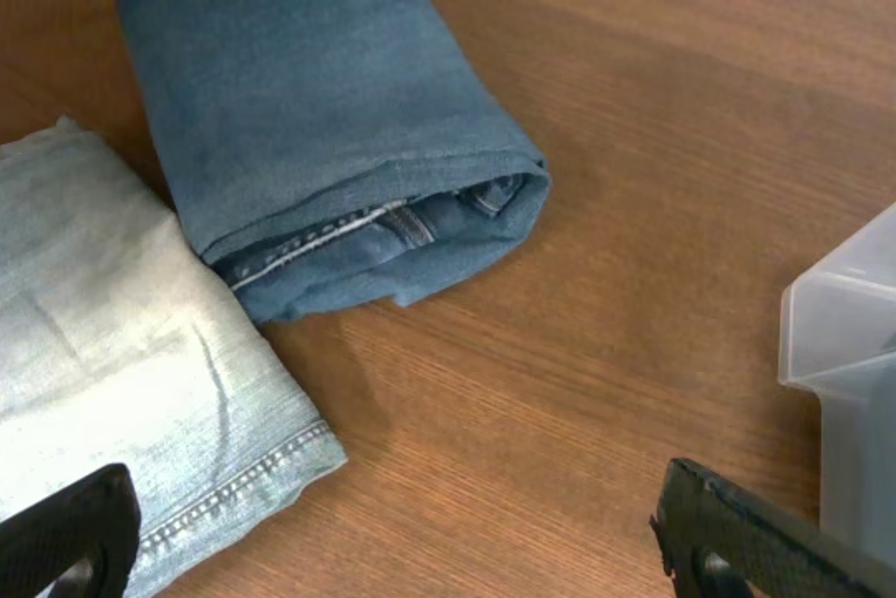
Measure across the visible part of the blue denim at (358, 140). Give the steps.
True size ≈ 19.3 cm
Edges: (163, 164), (514, 122)
Apparent size = √((514 - 163)² + (164 - 122)²) = 354 px
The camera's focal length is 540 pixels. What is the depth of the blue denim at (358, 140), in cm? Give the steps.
Distance = focal length · true size / apparent size = 540 · 19.3 / 354 = 29.4 cm
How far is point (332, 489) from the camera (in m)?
0.276
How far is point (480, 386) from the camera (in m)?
0.294
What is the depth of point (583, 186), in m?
0.339
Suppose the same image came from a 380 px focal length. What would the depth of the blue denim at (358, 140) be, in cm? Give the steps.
Distance = focal length · true size / apparent size = 380 · 19.3 / 354 = 20.7 cm
